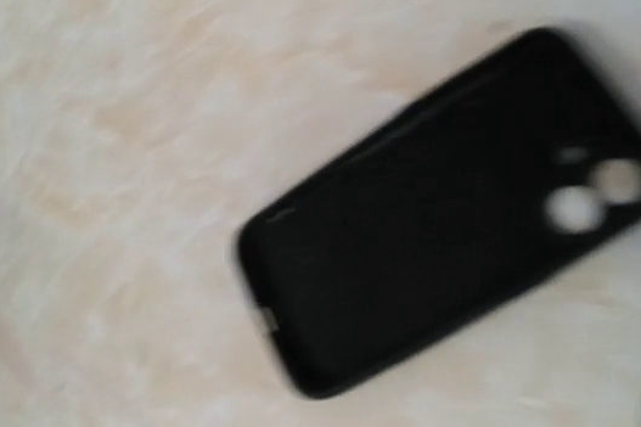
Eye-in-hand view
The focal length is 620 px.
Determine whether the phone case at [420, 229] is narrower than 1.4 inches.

no

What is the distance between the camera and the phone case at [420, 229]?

21.6 centimeters

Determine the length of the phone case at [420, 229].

15.0 centimeters

